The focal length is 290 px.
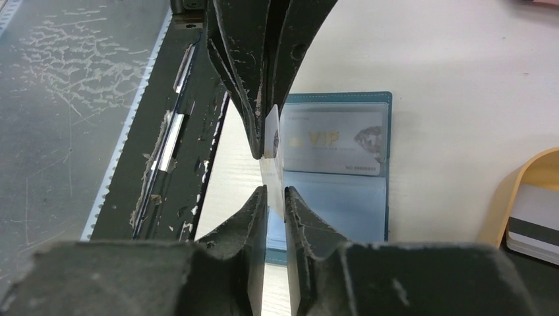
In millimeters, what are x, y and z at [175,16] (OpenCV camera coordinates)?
(-59, -82, 163)

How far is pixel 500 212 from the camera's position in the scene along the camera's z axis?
18.5cm

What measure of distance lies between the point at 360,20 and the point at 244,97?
9.17 inches

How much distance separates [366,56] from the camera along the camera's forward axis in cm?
29.6

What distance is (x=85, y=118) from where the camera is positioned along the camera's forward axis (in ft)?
1.187

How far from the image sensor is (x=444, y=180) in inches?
9.23

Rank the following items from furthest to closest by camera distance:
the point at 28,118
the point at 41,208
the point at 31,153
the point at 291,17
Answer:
the point at 28,118 > the point at 31,153 > the point at 41,208 > the point at 291,17

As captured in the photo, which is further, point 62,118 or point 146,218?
point 62,118

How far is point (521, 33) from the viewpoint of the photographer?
0.865 feet

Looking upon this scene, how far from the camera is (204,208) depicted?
27.9 centimetres

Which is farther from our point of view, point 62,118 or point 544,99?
point 62,118

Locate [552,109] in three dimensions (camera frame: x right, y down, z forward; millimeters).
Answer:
(226, -41, 234)

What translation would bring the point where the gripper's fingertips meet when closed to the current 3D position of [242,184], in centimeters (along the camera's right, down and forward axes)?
(-3.3, 0.8, 12.9)

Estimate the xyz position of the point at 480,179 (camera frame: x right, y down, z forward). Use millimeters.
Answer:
(163, 16, 228)

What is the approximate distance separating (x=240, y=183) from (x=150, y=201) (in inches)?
3.89

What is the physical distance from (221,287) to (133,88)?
37.6 centimetres

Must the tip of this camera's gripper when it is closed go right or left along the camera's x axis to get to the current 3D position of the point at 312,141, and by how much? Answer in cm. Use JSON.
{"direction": "right", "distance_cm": 3.2}

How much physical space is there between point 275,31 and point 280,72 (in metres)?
0.022

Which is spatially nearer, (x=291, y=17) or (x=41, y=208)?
(x=291, y=17)

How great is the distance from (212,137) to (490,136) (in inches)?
10.16

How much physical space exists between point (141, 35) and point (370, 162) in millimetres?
356

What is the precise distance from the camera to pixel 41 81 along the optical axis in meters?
0.414

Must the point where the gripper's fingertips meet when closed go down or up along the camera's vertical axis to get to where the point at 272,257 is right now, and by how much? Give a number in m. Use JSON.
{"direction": "down", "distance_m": 0.066}

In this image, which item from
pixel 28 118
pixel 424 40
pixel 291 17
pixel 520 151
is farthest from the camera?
pixel 28 118

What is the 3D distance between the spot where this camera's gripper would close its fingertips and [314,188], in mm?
106

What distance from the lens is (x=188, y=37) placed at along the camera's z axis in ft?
1.205

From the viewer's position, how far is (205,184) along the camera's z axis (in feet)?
0.945
